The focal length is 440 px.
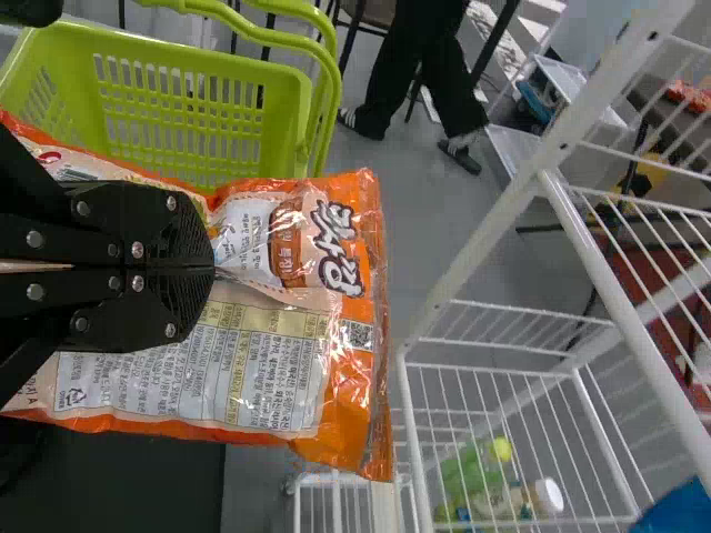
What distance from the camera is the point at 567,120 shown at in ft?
0.938

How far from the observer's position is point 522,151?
2298 mm

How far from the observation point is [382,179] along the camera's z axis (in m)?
1.912

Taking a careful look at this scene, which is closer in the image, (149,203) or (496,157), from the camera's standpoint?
(149,203)

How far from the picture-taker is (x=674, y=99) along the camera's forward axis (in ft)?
4.157

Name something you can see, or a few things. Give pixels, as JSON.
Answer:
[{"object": "green basket", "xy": [200, 106]}, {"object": "orange bag", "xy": [268, 366]}]

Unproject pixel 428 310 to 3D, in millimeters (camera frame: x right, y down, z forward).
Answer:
(68, 46, 438)

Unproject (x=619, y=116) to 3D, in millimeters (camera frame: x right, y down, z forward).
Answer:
(1147, -658, 1923)

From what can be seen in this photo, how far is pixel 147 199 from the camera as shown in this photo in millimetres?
132

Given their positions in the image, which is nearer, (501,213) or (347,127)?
(501,213)

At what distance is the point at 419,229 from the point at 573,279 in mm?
709

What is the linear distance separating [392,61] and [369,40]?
1.126 m

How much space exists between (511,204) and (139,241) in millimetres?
275

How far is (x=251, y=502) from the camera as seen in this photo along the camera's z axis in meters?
1.006

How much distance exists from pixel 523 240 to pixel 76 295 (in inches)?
78.15

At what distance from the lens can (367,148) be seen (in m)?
2.036

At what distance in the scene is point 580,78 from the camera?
2.064 metres

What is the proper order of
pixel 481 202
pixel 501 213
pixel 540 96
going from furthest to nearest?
pixel 540 96
pixel 481 202
pixel 501 213
